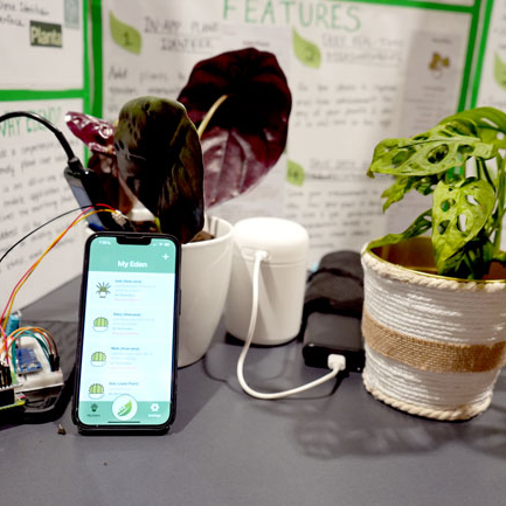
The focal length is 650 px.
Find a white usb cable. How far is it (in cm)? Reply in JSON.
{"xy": [248, 341], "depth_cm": 57.4}
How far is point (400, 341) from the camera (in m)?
0.500
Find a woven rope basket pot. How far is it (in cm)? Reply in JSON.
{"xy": [436, 331], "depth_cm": 48.6}
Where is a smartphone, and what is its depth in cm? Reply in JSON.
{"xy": [129, 332], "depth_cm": 49.1}
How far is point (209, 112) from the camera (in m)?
0.572
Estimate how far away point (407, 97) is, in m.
0.827
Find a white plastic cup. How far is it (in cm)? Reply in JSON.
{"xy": [271, 279], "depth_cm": 59.6}
